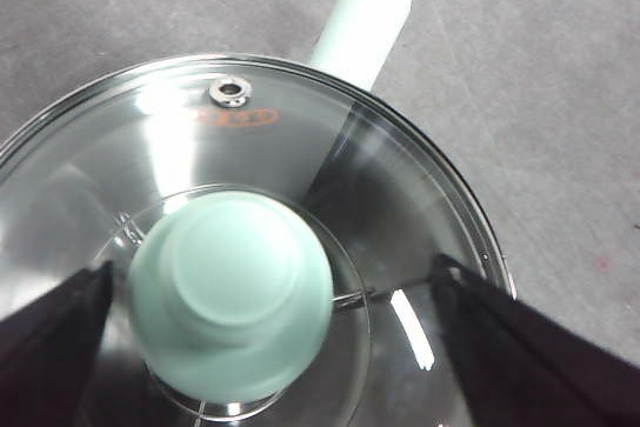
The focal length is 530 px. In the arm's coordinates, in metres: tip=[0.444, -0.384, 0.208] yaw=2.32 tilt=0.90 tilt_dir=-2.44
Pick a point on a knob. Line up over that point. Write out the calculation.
Knob: at (231, 293)
Spot straight below the gripper: (276, 273)
Offset right in the image ≈ -0.010 m
Offset up in the image ≈ -0.007 m
Image right, in the arm's axes = (cos(yaw), sin(yaw)) = (cos(2.32), sin(2.32)) = (-0.681, 0.732)
Image up, in the arm's axes = (-sin(yaw), cos(yaw)) = (-0.732, -0.681)
Move = offset right × image right + offset up × image up = -0.010 × (-0.681, 0.732) + (-0.007) × (-0.732, -0.681) = (0.012, -0.003) m
New position = tip + move = (0.444, -0.384) + (0.012, -0.003) = (0.456, -0.387) m
Length of the move = √(0.012² + (-0.003)²) = 0.012 m
Already lined up (within 0.02 m)? 0.012 < 0.02, so yes
